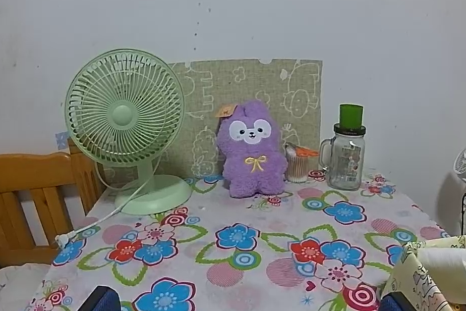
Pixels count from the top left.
Taking the purple plush rabbit as the fixed target, in which direction, right or left, must the green desk fan travel within the frame?
Answer: right
Which way along the image's horizontal axis does the purple plush rabbit need to go to meet the green lid? Reply with left or right.
Answer: right
Is the purple plush rabbit over 7 cm across? (yes/no)
Answer: Yes
